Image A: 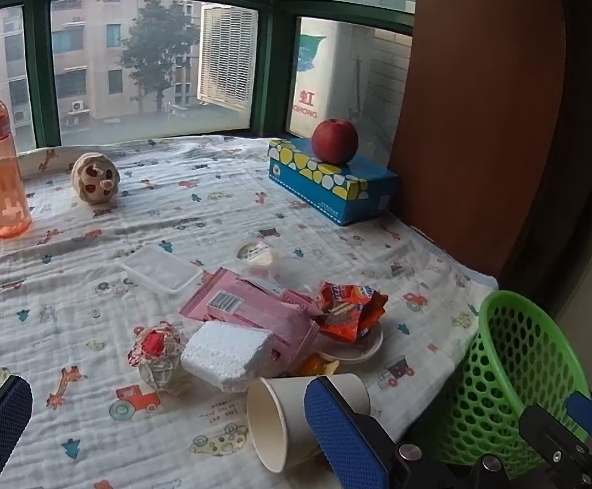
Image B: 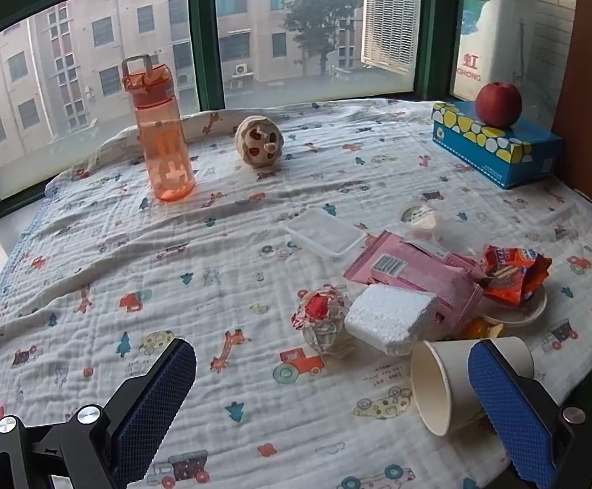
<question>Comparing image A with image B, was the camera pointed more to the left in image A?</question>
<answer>no</answer>
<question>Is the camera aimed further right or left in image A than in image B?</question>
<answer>right</answer>
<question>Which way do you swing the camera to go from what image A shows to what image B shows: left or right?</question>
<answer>left</answer>
